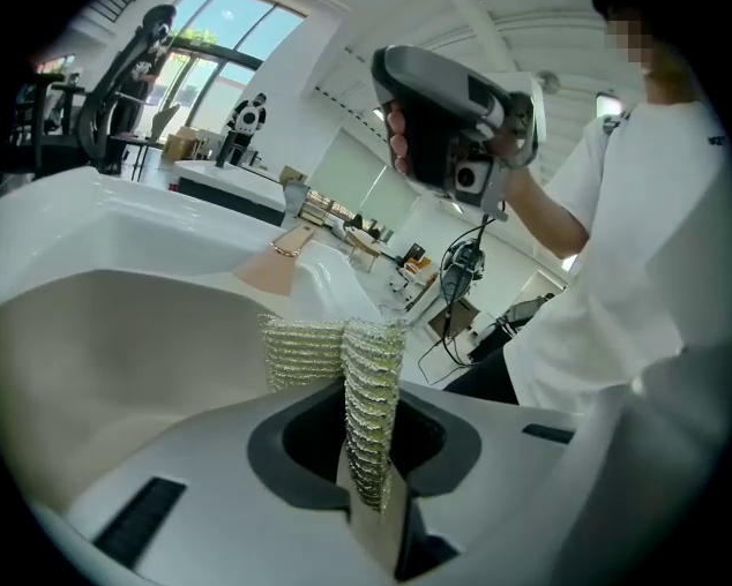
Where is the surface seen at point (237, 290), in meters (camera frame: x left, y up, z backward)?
(0.090, 0.002, -0.105)

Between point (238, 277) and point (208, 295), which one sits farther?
point (238, 277)

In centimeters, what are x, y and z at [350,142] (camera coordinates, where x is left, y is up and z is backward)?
(36.3, 371.2, -347.8)

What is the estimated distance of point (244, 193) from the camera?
441 mm

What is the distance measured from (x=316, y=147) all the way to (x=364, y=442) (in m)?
4.79

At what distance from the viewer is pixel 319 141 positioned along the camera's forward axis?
10.330ft

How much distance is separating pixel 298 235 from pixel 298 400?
192mm

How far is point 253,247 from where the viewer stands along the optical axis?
0.19 meters

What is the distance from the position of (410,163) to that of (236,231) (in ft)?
0.72

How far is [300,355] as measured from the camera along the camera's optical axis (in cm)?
10.0

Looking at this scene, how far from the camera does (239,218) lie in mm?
200

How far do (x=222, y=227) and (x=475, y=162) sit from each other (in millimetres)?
288

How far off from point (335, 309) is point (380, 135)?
17.284ft

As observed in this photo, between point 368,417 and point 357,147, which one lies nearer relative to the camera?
point 368,417

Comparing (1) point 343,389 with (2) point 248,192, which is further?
(2) point 248,192

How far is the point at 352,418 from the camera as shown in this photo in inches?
3.17

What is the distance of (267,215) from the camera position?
1.700ft

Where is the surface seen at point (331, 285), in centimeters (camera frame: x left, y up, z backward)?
(4.4, 1.0, -22.1)

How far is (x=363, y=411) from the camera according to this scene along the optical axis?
0.253ft

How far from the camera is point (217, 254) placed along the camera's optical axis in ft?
0.54

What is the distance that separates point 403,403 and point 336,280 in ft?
0.59

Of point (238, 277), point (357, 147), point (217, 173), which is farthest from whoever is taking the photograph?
point (357, 147)

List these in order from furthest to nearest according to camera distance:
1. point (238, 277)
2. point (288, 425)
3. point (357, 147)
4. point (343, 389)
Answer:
1. point (357, 147)
2. point (238, 277)
3. point (343, 389)
4. point (288, 425)
